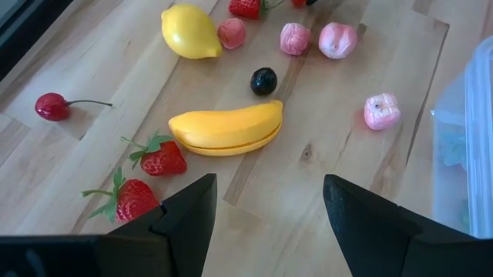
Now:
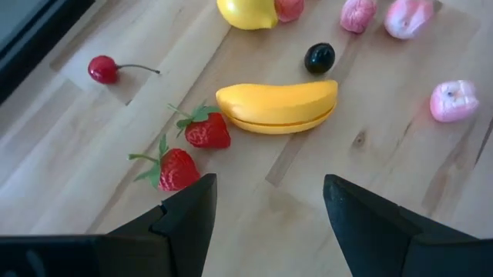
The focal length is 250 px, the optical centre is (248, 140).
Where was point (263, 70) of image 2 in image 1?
[213, 95]
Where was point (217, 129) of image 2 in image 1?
[172, 157]
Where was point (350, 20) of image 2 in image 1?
[288, 45]
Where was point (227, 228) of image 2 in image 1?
hidden
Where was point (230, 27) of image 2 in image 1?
[179, 57]
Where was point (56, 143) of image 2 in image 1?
[3, 186]
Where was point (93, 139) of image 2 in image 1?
[46, 178]
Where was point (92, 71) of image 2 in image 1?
[40, 110]
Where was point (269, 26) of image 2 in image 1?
[215, 55]
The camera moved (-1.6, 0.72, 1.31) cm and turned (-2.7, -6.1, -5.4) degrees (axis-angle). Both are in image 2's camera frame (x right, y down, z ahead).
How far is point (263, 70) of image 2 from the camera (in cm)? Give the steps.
Same point in image 1: (213, 95)
Lens distortion: small
Corrected for the turn = (213, 95) rotated by (2.7, 6.1, 5.4) degrees = (245, 81)
Parallax in x = 245 - 263 = -18 px
Pixels from centre = 245 - 248 = -3 px
Depth = (focal length · move right - pixels from centre · move ahead) / parallax = (250 · (-1.6) - (-3) · 1.31) / (-18) = (-400 - (-3.93)) / (-18) = -396.07 / (-18) = 22.0 cm
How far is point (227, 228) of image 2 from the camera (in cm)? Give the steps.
Same point in image 1: hidden, so can't triangulate
Depth by eye ≈ 18.8 cm
